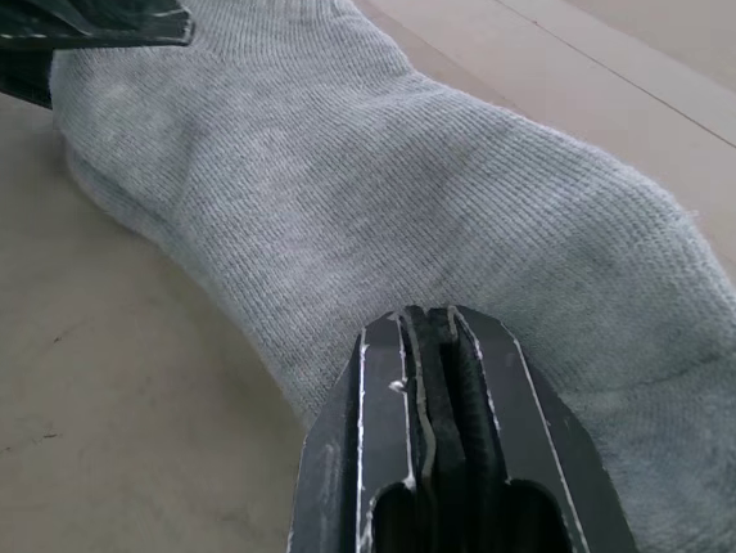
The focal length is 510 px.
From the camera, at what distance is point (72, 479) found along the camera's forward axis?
9.2 cm

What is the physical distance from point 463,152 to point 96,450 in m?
0.090

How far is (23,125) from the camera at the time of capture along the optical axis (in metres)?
0.139

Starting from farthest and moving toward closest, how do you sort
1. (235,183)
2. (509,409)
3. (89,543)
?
1. (235,183)
2. (89,543)
3. (509,409)

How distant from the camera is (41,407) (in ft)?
0.326

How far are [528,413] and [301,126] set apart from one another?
0.287 ft

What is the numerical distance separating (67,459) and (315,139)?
83 mm

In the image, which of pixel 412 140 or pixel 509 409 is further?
pixel 412 140

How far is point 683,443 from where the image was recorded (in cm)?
7.2

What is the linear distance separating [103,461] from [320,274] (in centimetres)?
5.3

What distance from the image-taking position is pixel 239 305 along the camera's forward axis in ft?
0.359

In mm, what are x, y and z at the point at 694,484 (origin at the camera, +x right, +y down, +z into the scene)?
(45, 29, 69)

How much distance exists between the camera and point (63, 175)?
129 mm

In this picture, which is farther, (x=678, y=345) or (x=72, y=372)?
(x=72, y=372)

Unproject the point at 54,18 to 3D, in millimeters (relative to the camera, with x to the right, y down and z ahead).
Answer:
(-69, -56, 110)

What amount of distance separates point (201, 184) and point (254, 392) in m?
0.051

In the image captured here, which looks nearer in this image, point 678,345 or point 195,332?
point 678,345

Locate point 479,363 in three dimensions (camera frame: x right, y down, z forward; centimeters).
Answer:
(1.6, 1.3, 7.3)

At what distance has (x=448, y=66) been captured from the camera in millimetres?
147

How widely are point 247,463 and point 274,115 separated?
81mm

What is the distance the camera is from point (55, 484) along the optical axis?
9.1 centimetres

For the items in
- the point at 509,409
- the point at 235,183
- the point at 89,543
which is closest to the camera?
the point at 509,409

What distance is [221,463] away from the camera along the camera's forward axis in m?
0.091
